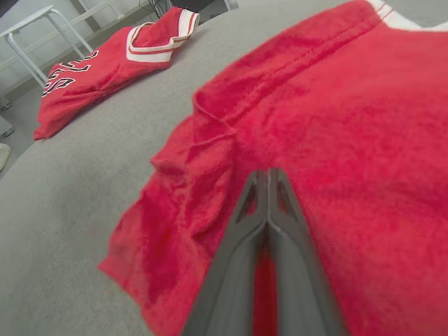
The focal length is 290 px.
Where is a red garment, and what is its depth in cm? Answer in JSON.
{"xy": [134, 54], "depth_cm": 34.8}
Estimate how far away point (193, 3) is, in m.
2.054
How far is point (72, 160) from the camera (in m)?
0.279
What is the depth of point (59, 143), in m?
0.334
